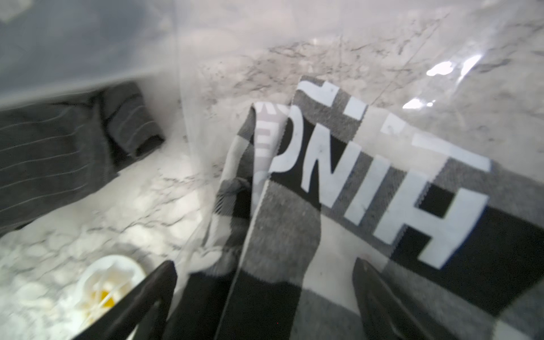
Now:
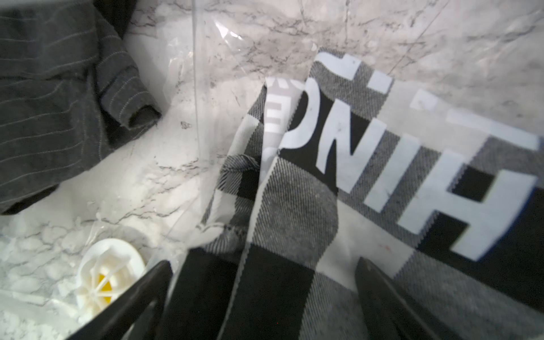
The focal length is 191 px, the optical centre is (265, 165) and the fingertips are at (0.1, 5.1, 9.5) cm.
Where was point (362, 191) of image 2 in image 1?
[342, 206]
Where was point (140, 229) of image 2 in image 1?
[146, 237]
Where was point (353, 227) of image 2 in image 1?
[336, 238]
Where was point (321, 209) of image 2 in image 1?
[307, 226]
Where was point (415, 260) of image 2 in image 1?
[389, 269]
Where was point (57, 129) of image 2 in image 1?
[63, 152]
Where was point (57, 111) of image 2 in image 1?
[63, 134]
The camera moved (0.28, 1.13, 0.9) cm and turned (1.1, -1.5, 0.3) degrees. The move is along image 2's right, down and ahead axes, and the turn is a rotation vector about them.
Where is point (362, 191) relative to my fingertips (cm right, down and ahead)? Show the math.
In image 1: (342, 206)
Lens distortion: small, but non-square pixels can throw off triangulation
Depth by eye ≈ 9.8 cm
Right of the camera = (x - centre x) * depth / focal length = (362 - 265) * 9.8 / 191 = 5.0 cm
Down from the camera = (y - centre y) * depth / focal length = (191 - 165) * 9.8 / 191 = 1.3 cm
Offset = (right, down, depth) - fingertips = (5.0, 1.3, 9.8) - (0.1, 5.1, 9.5) = (4.9, -3.8, 0.3) cm
Would closing now pinch that exact spot? no
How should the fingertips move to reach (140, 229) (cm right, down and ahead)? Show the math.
In image 1: (146, 237)
Lens distortion: small, but non-square pixels can throw off triangulation
Depth by eye ≈ 13.5 cm
Right of the camera ≈ -8.8 cm
Down from the camera ≈ 4.3 cm
Offset = (right, down, depth) - fingertips = (-8.8, 4.3, 13.5) - (0.1, 5.1, 9.5) = (-8.9, -0.8, 4.0) cm
Would closing now pinch that exact spot? no
